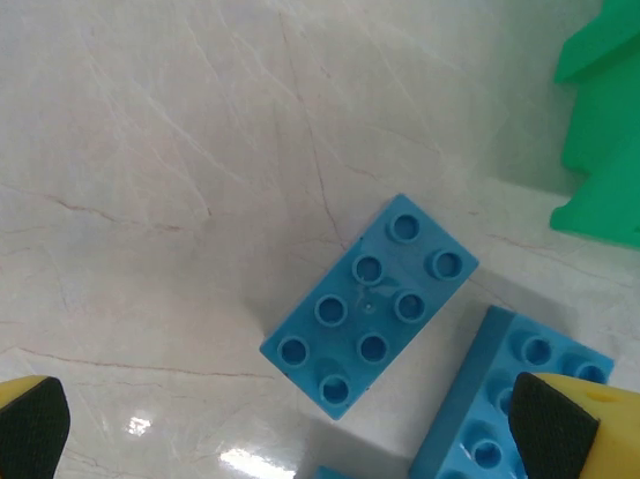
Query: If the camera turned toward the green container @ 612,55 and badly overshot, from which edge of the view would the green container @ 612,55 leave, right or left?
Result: left
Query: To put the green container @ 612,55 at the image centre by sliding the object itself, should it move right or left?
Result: left
